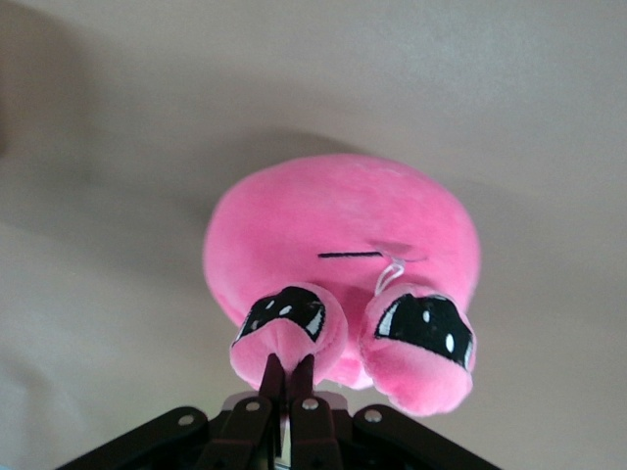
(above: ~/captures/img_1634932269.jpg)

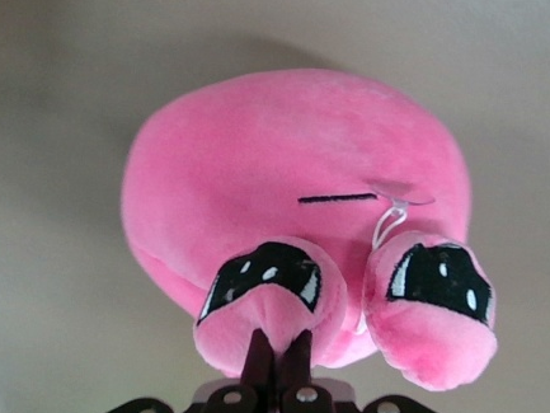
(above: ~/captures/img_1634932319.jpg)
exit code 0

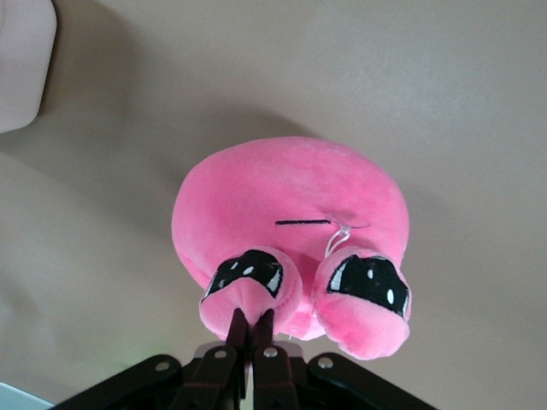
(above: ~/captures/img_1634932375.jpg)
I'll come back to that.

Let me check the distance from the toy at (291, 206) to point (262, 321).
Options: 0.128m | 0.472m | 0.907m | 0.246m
0.128m
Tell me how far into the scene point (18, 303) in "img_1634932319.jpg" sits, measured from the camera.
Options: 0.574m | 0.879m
0.574m
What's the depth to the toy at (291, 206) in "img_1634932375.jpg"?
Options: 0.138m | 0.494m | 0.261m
0.261m
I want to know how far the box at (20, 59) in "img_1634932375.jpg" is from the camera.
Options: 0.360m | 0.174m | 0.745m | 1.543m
0.360m
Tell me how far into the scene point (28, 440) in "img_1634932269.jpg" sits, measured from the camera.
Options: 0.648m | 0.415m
0.648m
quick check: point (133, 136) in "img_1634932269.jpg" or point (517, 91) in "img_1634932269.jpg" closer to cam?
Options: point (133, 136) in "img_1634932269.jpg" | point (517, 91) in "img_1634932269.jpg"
point (517, 91) in "img_1634932269.jpg"
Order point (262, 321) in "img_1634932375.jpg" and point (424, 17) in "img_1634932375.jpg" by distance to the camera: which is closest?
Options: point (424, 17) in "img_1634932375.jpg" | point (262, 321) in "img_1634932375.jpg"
point (262, 321) in "img_1634932375.jpg"
